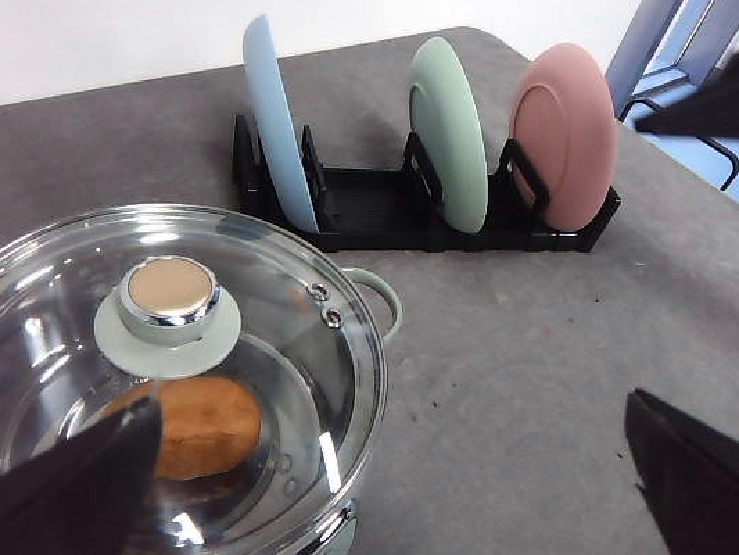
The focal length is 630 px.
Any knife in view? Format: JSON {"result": false}
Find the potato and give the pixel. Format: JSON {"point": [205, 423]}
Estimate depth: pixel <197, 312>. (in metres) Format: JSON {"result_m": 0.313}
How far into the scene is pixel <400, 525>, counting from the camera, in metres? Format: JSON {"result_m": 0.462}
